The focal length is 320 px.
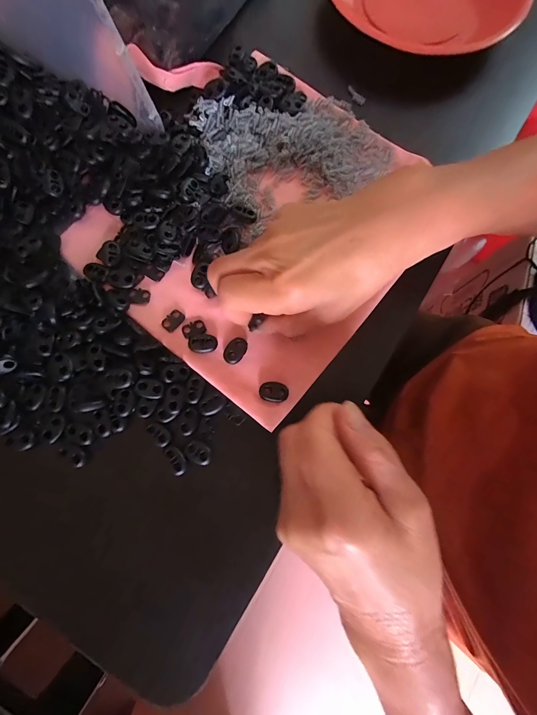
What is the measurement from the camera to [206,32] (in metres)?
0.301

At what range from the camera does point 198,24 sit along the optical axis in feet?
0.972

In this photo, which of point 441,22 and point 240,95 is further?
point 441,22

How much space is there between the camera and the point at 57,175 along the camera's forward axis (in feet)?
0.829

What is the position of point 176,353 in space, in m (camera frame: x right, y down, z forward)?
(-0.071, -0.003, 0.243)

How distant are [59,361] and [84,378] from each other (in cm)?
2.1

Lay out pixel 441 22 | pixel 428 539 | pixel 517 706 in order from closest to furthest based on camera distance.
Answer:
pixel 428 539 < pixel 517 706 < pixel 441 22

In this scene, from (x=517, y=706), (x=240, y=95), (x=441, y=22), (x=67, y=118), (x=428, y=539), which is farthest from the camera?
(x=441, y=22)

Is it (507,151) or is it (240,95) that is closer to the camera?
(507,151)

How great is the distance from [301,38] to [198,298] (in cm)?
41.8

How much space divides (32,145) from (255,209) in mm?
178

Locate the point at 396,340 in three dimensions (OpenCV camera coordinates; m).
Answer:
(0.344, -0.045, 0.852)

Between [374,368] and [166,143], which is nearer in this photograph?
[166,143]

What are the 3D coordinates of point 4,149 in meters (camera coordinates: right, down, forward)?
(-0.204, -0.160, 0.244)

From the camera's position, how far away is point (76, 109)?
245 millimetres

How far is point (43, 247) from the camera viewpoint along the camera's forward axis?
0.255 metres

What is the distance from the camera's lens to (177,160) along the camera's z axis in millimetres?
261

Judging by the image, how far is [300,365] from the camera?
0.810 feet

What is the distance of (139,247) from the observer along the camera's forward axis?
0.255 m

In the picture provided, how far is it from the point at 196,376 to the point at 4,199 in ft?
0.681

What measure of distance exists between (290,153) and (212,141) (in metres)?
0.068

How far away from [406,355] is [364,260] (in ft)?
1.059

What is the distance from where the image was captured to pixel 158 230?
0.255m
